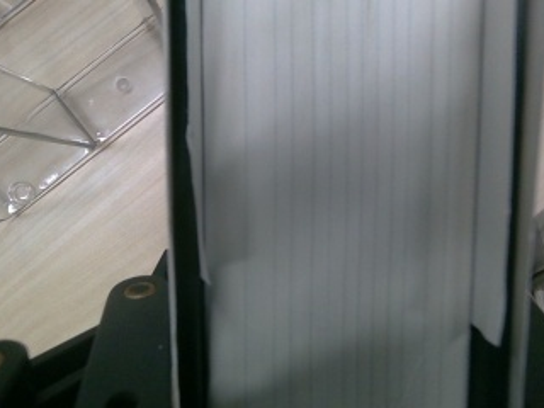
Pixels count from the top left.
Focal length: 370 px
Query: How far is the spot at column 51, row 26 from where the picture was taken?
Result: 23.2 centimetres
Query: how far away is the point at pixel column 7, row 111 from the spot at column 2, row 33
Result: 4.9 centimetres
Query: Which one is closer to the lens, the spot at column 50, row 192 or the spot at column 272, row 301, in this image?
Result: the spot at column 272, row 301
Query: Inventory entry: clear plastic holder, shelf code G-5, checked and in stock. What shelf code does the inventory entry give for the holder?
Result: The shelf code given is G-5.
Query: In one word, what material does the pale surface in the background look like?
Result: Wood
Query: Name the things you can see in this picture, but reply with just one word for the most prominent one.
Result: Panel
Query: The spot at column 352, row 247 vs the point at pixel column 7, row 111: is the first one nearer the camera? Write 1 for yes and 0 for no.
Result: 1
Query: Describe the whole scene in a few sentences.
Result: A large white or grey panel with thin lines running along it fills the middle of the view, with dark edges on both sides. To the left, a clear, see-through object rests on a pale wood-grain surface. A black mechanical part shows at the lower left.
